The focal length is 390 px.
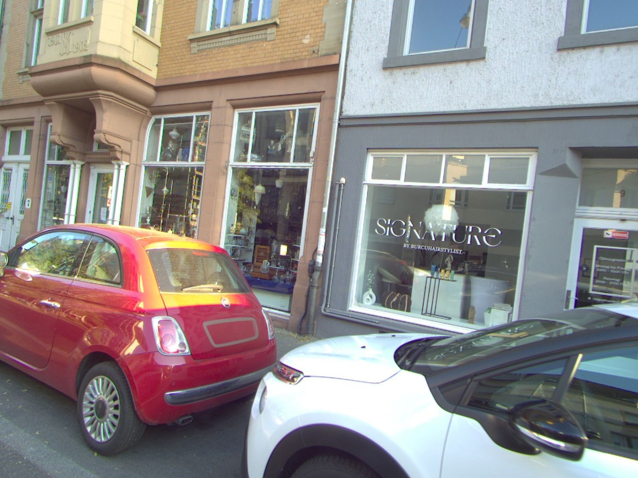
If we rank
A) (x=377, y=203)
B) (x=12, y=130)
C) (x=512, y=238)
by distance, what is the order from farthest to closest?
(x=12, y=130)
(x=512, y=238)
(x=377, y=203)

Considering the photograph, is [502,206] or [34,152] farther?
[34,152]

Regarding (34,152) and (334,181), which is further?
(34,152)

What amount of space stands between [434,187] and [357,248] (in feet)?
4.84

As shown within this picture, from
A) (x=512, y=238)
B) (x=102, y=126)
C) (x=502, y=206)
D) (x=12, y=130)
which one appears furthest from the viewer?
(x=12, y=130)

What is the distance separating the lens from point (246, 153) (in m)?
7.94

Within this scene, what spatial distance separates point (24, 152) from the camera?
11468mm

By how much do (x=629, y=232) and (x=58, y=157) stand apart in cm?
1282

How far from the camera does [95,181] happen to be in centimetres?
943

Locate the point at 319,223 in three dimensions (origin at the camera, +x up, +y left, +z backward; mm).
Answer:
(249, -6, -6668)

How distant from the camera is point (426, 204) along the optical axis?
431 inches

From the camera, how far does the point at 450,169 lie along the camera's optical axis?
5.89 metres

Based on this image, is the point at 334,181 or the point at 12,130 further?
the point at 12,130

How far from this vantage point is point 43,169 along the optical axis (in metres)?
10.7

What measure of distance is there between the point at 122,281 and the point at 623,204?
6397mm

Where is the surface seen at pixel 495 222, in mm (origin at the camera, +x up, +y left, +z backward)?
(419, -4546, -10377)

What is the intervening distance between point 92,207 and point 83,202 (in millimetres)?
234

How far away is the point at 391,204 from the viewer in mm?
8390

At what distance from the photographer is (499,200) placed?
889cm

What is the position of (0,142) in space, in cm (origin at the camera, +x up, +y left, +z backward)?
(289, 985, -1182)

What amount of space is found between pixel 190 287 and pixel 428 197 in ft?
23.0

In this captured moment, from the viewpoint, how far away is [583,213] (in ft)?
18.1

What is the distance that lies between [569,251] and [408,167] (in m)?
2.41
